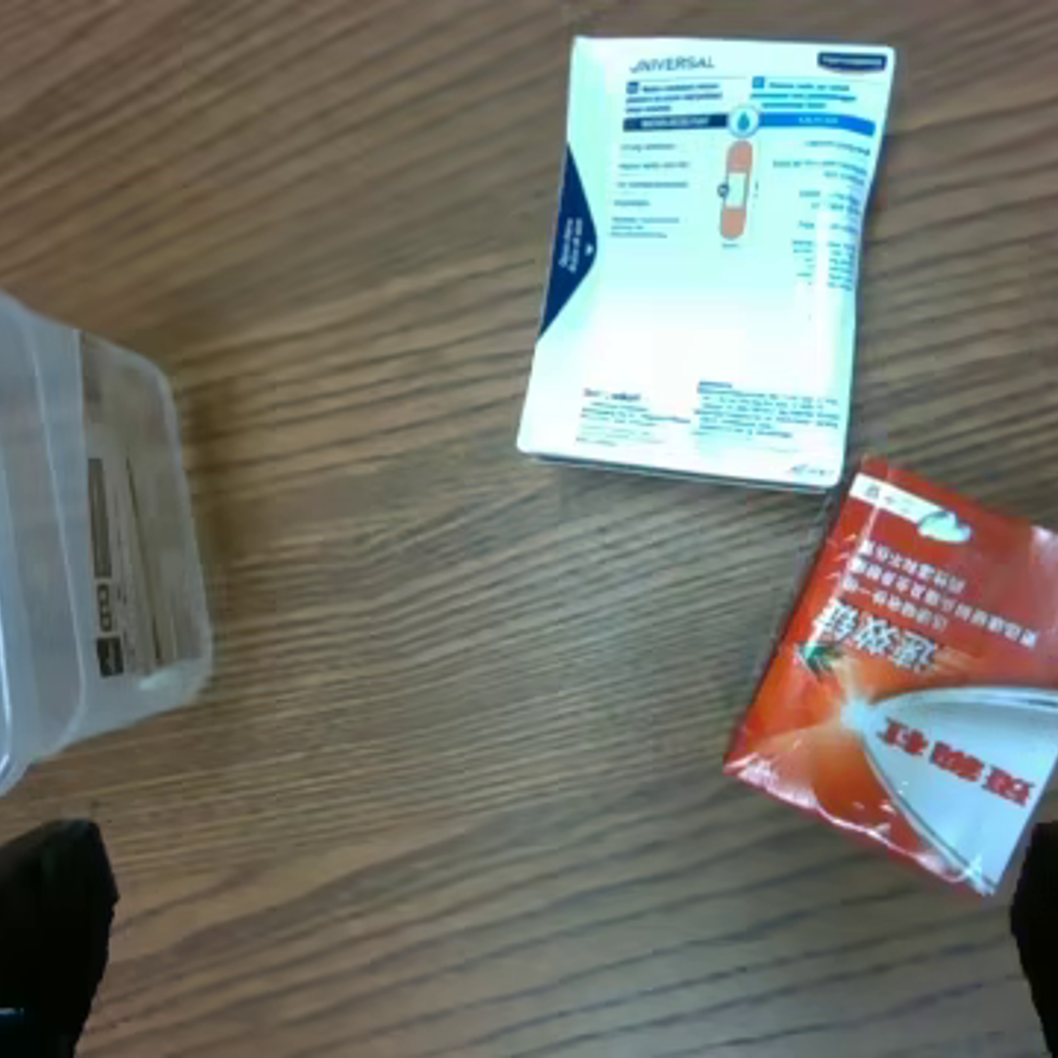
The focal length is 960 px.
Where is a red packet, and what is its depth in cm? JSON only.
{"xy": [959, 615], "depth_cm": 22.8}
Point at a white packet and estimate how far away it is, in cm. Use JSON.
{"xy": [724, 130], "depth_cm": 23.5}
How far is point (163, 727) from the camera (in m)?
0.307
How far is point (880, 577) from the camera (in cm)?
23.3
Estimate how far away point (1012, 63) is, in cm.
25.7
